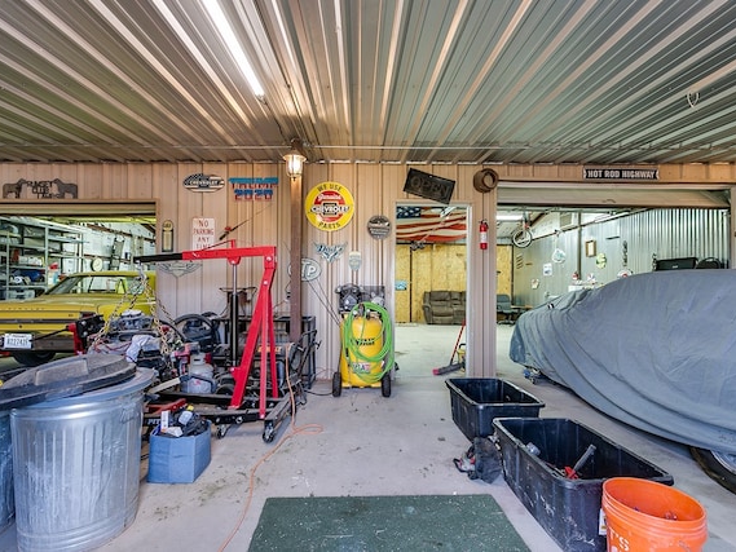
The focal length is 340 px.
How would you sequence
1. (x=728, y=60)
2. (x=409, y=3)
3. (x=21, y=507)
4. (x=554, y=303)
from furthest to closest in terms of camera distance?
(x=554, y=303), (x=728, y=60), (x=409, y=3), (x=21, y=507)

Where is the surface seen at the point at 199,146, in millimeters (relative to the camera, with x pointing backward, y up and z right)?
(-4170, 1632, -2125)

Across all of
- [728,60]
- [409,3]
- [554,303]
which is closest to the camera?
[409,3]

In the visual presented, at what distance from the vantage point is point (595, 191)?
5.19m

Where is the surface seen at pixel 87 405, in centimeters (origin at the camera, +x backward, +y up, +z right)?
(-154, -61, -132)

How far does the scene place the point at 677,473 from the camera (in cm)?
245

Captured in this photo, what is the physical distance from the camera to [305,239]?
4740 millimetres

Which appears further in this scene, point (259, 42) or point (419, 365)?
point (419, 365)

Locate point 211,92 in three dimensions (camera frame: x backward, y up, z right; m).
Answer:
(-3.07, 1.71, -1.46)

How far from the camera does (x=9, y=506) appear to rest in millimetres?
1729

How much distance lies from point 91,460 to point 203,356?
177 cm

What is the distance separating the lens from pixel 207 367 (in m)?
3.20

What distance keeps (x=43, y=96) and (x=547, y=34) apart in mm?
4327

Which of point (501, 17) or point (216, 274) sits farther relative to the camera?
point (216, 274)

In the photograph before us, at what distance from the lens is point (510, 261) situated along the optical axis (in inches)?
532

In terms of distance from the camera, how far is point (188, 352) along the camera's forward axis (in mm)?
3287

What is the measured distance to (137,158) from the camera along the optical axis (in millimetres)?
4551

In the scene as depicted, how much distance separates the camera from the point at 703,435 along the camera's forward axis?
7.24ft

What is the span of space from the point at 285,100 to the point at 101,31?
1.41m

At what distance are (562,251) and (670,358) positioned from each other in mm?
8623

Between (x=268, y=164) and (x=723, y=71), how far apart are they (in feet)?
15.4

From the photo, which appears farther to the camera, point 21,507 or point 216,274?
point 216,274

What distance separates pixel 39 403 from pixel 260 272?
326cm
